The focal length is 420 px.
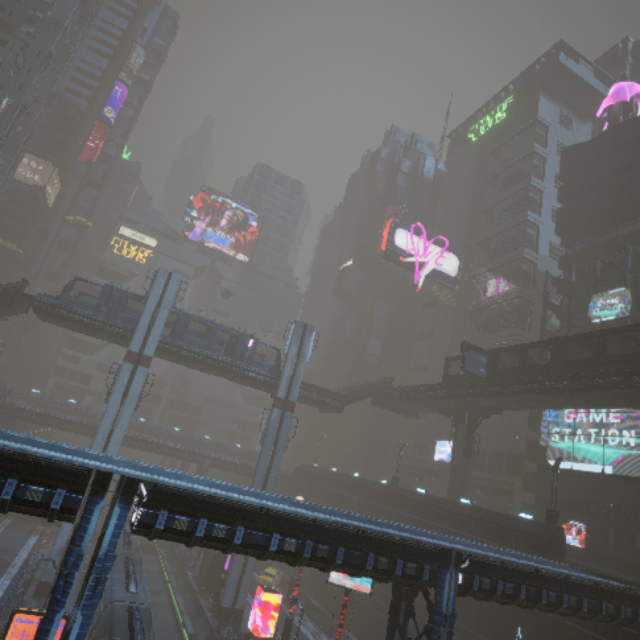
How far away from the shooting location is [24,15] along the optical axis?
193 ft

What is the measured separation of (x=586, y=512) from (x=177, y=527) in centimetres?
3825

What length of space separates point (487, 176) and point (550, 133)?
10.1 metres

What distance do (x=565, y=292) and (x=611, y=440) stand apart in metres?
17.3

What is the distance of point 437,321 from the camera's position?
71.4 m

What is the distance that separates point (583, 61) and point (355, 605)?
84259 mm

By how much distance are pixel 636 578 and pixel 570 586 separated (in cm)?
1654

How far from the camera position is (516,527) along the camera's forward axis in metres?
30.3

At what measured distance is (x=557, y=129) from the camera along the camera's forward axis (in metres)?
69.5

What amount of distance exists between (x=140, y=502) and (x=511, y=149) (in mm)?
76256

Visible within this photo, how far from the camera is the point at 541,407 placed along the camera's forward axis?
36.8 metres

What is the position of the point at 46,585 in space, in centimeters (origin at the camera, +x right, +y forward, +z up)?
(-2009, 2914, -1951)

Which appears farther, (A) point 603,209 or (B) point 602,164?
(B) point 602,164

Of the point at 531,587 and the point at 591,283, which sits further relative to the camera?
the point at 591,283

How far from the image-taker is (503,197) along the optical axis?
6804 cm

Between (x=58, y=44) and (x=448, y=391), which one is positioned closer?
(x=448, y=391)

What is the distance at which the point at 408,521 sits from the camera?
38.7 metres

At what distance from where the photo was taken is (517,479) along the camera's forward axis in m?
48.1

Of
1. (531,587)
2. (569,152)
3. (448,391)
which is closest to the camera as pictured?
(531,587)

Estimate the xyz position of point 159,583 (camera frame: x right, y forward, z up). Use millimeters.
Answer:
(-16572, 41467, -27090)

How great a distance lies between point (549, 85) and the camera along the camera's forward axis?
70375 millimetres

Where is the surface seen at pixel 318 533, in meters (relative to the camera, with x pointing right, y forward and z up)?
(-0.10, 15.16, -7.79)

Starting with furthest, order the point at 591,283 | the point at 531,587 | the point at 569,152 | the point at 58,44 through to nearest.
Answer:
the point at 58,44
the point at 569,152
the point at 591,283
the point at 531,587
